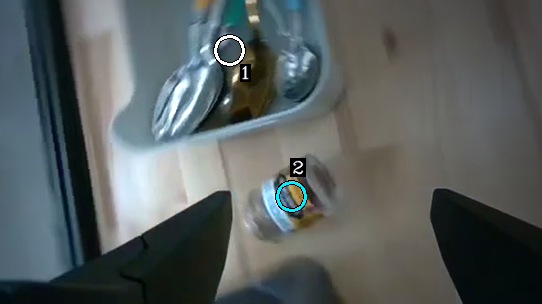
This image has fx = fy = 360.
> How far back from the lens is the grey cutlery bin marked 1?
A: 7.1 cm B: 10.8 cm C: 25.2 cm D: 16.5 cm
C
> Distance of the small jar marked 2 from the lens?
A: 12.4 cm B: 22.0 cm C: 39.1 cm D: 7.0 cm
B
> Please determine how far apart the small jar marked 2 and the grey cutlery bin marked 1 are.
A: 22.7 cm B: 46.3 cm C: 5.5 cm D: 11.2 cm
D
